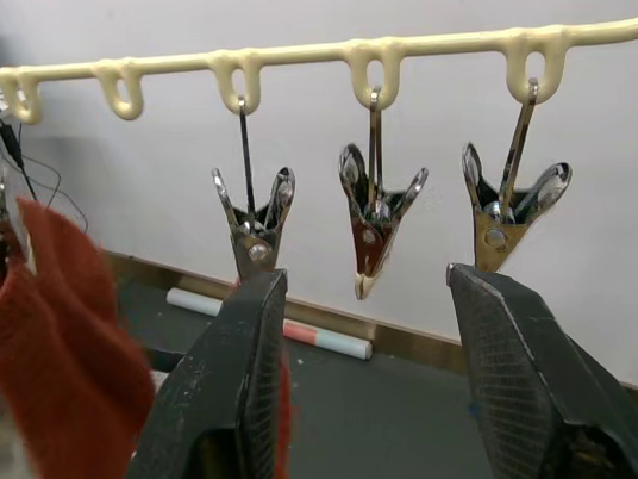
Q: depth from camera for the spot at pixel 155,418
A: 6.4 centimeters
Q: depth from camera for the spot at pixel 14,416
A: 17.9 centimeters
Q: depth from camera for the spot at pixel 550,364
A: 6.6 centimeters
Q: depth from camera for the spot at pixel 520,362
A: 6.9 centimeters
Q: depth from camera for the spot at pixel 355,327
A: 121.7 centimeters
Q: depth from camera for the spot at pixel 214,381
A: 6.6 centimeters
